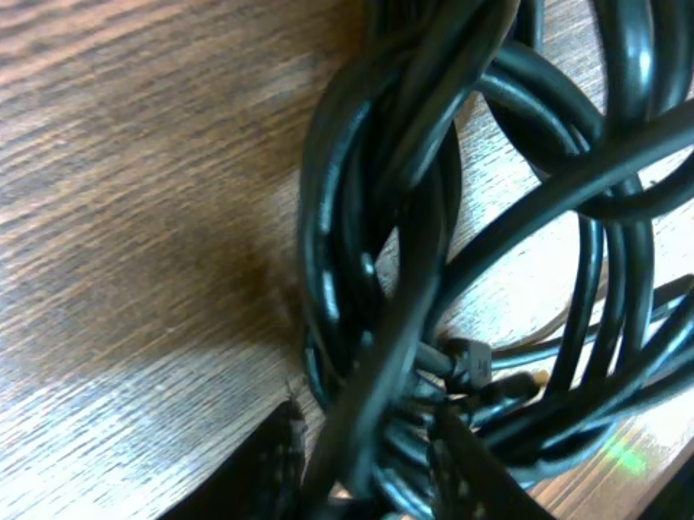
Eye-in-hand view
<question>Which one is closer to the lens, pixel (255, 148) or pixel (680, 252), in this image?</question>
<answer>pixel (255, 148)</answer>
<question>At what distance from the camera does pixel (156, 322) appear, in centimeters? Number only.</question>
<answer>9.8</answer>
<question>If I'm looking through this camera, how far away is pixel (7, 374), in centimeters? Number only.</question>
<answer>8.8</answer>
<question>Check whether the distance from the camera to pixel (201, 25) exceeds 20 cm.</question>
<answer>Nope.</answer>
